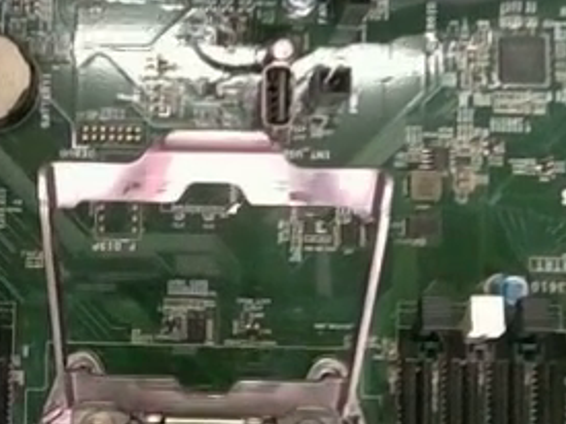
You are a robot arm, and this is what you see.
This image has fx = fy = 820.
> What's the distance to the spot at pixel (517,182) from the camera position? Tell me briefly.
Roughly 7.7 in from the viewpoint.
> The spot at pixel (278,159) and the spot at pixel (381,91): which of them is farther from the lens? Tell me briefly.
That would be the spot at pixel (381,91).
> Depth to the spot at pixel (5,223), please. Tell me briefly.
It's roughly 7.1 in from the lens.
